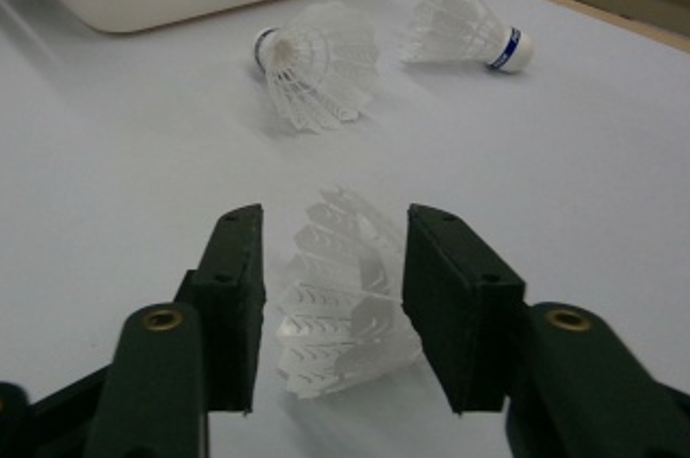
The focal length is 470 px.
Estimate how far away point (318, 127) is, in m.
0.250
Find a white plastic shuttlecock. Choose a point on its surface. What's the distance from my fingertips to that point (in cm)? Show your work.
Where the fingertips would meet: at (331, 240), depth ≈ 11.2 cm
White plastic shuttlecock: at (322, 101), depth ≈ 26.5 cm
Ahead = object depth − fingertip depth = 26.5 − 11.2 = 15.3 cm
Right of the fingertips ≈ 0.7 cm
Down from the fingertips ≈ -7.0 cm
Straight-line distance = √(ahead² + right² + down²) = √(15.3² + 0.7² + (-7.0)²) = 16.8 cm
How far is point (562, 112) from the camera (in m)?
0.278
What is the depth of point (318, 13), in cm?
23.9
